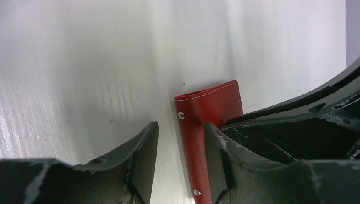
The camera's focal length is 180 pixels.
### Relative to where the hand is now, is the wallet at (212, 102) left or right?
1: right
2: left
1

